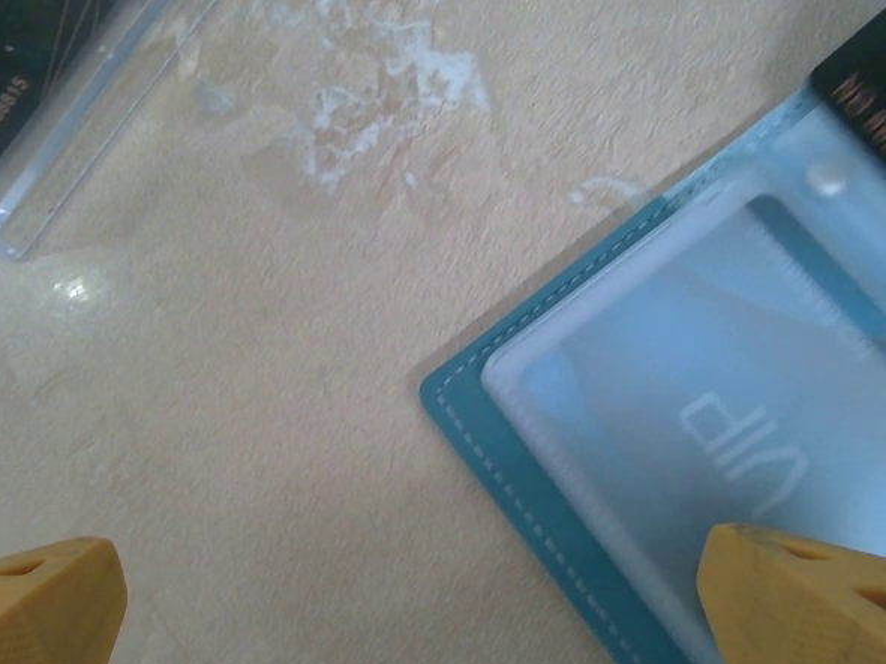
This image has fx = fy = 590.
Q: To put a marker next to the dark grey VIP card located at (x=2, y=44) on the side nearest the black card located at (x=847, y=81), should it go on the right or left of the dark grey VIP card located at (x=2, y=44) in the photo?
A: right
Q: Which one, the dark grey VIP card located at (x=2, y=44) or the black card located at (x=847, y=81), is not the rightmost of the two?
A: the dark grey VIP card
